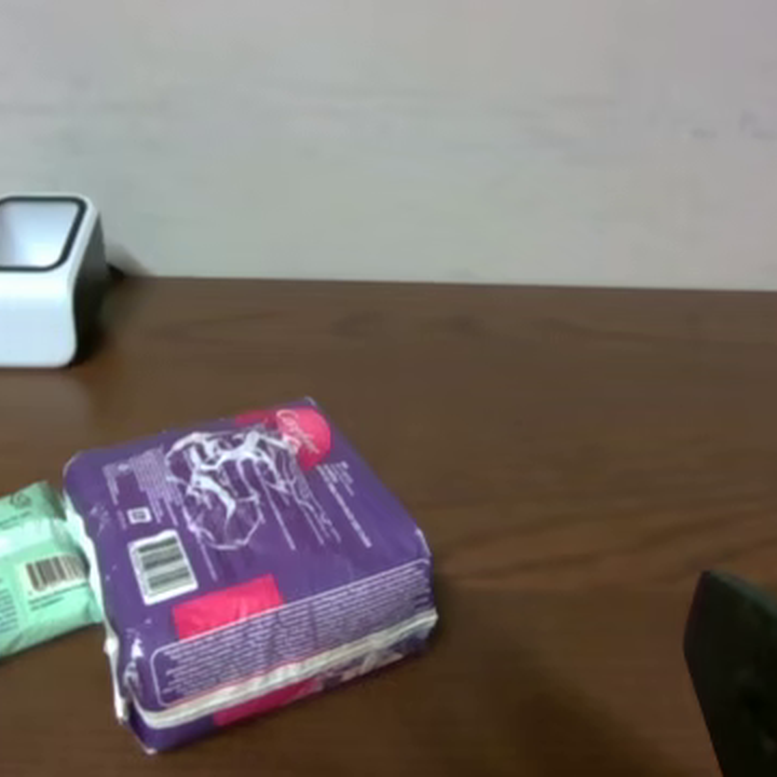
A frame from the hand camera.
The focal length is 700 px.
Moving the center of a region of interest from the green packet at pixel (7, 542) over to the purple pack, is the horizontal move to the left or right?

Right.

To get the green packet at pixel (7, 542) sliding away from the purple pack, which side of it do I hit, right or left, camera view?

Right.

